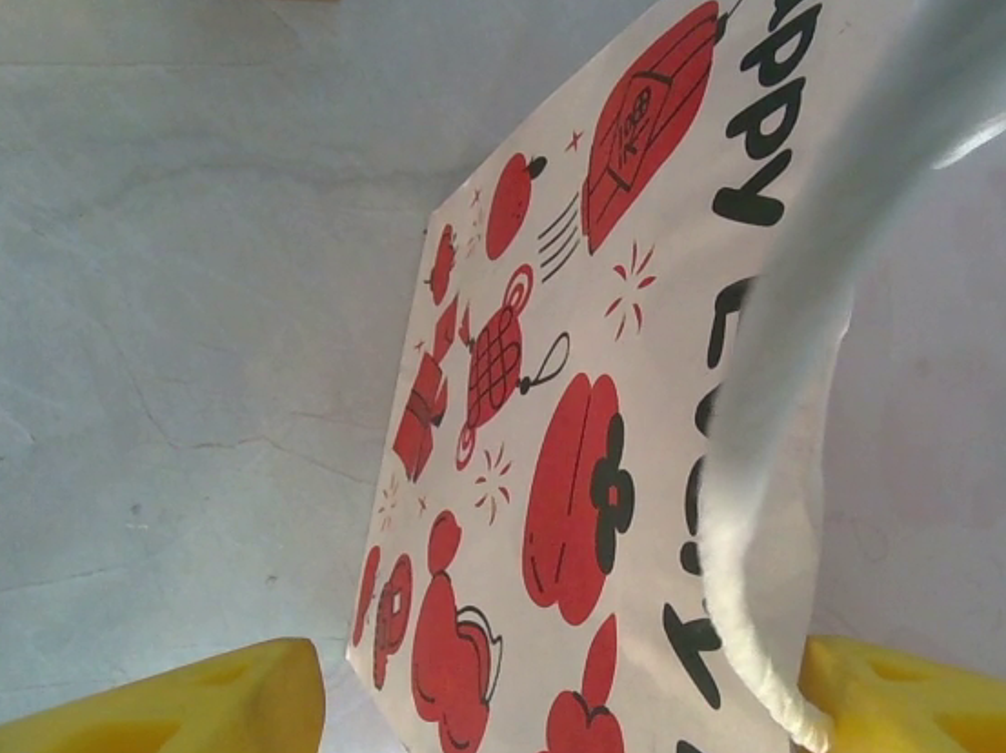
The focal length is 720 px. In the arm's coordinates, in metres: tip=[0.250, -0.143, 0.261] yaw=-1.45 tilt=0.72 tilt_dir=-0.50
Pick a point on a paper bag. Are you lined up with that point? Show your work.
Paper bag: at (535, 648)
Where the gripper would land if lowered straight down: (297, 541)
Offset right in the picture ≈ 0.028 m
Offset up in the picture ≈ -0.012 m
Picture right, in the arm's axes = (cos(yaw), sin(yaw)) = (cos(-1.45), sin(-1.45)) = (0.121, -0.993)
Picture up, in the arm's axes = (-sin(yaw), cos(yaw)) = (0.993, 0.121)
Move = offset right × picture right + offset up × picture up = 0.028 × (0.121, -0.993) + (-0.012) × (0.993, 0.121) = (-0.009, -0.029) m
New position = tip + move = (0.250, -0.143) + (-0.009, -0.029) = (0.241, -0.172) m
Distance to move = √((-0.009)² + (-0.029)²) = 0.030 m
Lined up (within 0.02 m)? 0.030 ≥ 0.02, so no
